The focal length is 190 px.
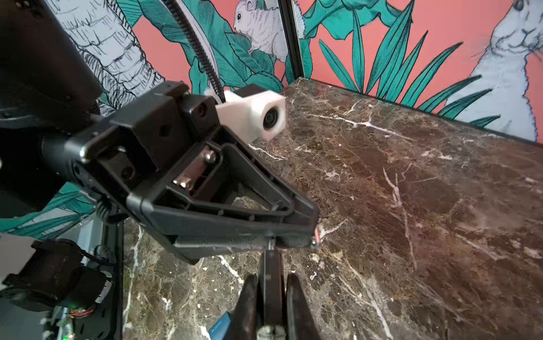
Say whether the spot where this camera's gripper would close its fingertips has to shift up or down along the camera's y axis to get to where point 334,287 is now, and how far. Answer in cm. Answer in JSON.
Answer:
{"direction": "down", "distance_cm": 9.6}

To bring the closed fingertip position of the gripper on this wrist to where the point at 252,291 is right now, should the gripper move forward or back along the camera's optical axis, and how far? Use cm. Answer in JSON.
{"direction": "back", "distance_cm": 1.8}

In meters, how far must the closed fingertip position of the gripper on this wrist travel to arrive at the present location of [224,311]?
0.26

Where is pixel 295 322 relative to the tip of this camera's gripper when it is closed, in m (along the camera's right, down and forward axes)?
(0.009, -0.007, -0.033)

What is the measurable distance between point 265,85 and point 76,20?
1.624 ft

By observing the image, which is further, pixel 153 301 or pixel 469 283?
pixel 153 301

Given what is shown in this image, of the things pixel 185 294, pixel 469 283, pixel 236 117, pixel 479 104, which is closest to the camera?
pixel 236 117

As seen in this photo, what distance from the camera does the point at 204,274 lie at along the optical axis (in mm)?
343

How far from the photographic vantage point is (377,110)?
46.4 cm

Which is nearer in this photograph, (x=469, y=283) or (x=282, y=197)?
(x=282, y=197)

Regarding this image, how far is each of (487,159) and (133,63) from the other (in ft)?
2.50

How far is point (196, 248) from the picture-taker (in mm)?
106

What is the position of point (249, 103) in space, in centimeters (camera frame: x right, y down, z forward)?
(-1.7, -5.5, 15.5)

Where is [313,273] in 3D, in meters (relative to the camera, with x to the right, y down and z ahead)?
(0.067, 0.138, 0.289)

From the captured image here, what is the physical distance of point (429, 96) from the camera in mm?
423

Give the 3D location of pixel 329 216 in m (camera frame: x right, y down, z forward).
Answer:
(0.107, 0.066, 0.338)

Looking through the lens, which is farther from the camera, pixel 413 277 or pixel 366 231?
pixel 366 231

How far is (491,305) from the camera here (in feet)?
0.70

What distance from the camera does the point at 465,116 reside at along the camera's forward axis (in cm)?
38.8

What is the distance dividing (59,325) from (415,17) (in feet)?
2.91

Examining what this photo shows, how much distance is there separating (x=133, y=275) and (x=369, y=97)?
26.63 inches

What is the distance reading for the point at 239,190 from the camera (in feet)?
0.44

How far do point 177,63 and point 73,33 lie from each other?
20.4 centimetres

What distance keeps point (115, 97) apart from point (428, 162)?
0.72 meters

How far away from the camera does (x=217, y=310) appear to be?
29.9cm

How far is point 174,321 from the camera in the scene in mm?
309

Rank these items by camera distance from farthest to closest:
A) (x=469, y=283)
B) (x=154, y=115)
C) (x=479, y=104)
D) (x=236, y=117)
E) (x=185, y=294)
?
1. (x=479, y=104)
2. (x=185, y=294)
3. (x=469, y=283)
4. (x=236, y=117)
5. (x=154, y=115)
